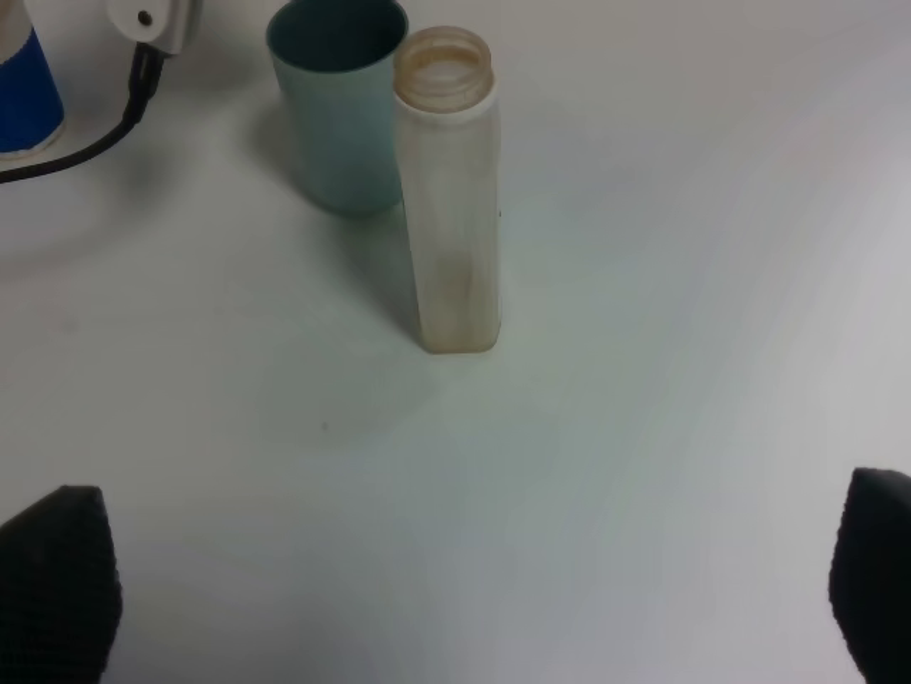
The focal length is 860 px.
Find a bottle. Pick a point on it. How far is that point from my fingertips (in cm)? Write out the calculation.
Where the fingertips would meet: pixel (476, 559), depth: about 12.0 cm
Bottle: pixel (453, 214), depth: about 34.0 cm
Ahead = object depth - fingertip depth = 34.0 - 12.0 = 22.0 cm
Right of the fingertips: about -0.5 cm
Down from the fingertips: about -8.0 cm
Total distance = sqrt(ahead^2 + right^2 + down^2) = sqrt(22.0^2 + (-0.5)^2 + (-8.0)^2) = 23.4 cm
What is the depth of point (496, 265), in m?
0.380
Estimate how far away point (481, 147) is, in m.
0.321
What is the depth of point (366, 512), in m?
0.359
